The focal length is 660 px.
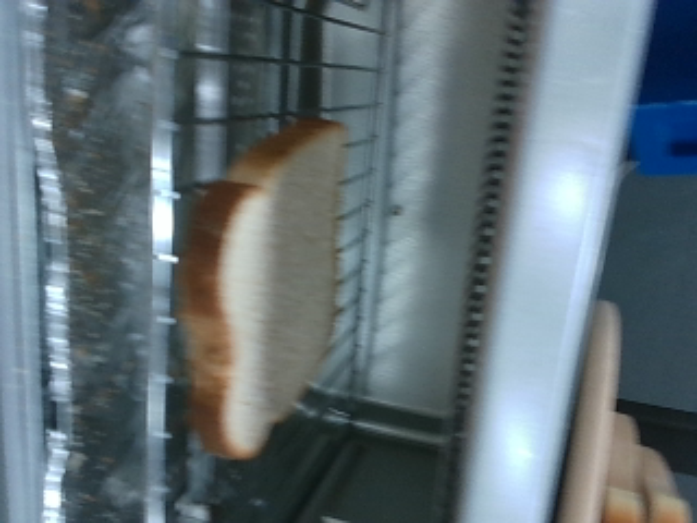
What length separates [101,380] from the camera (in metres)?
0.269

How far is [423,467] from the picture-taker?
0.389 m

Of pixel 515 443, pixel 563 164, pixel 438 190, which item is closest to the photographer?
pixel 563 164

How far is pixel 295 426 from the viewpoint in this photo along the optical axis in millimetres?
415

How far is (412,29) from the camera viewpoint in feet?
1.219

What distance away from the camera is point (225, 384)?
0.204m

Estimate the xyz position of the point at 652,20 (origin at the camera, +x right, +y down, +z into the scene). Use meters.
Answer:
(0.092, -0.075, 0.211)

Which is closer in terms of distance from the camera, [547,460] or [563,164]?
[563,164]

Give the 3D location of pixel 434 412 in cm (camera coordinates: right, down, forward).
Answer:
(4.8, 9.9, 42.6)

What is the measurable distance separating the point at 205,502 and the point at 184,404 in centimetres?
14.9

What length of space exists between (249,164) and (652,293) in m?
0.372

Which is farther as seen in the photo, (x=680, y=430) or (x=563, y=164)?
(x=680, y=430)

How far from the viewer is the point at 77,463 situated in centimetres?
26.2

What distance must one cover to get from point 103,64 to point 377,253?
20.9 cm

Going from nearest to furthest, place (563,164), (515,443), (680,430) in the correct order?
(563,164) → (515,443) → (680,430)

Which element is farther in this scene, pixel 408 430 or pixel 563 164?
pixel 408 430

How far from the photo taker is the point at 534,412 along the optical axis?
0.185 m

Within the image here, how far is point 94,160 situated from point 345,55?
7.20 inches

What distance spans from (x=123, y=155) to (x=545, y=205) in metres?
0.166

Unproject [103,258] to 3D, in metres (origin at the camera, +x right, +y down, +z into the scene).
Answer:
(-0.098, 0.000, 0.256)

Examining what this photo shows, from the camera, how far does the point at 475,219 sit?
1.276ft

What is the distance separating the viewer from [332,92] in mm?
391
